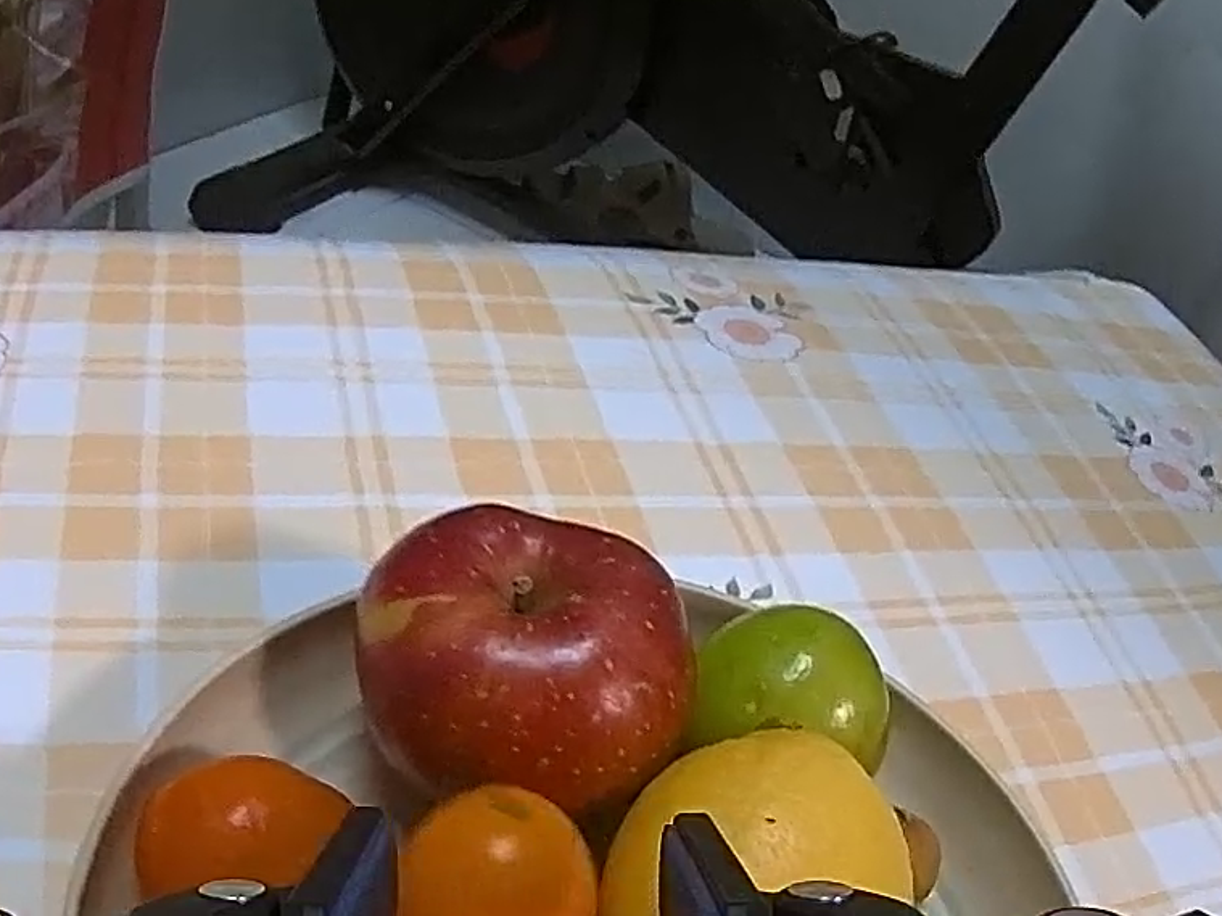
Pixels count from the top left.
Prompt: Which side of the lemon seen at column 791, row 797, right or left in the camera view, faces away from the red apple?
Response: right

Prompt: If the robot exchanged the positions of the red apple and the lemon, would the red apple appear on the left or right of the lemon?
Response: right

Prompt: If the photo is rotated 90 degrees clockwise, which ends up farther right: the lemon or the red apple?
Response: the red apple

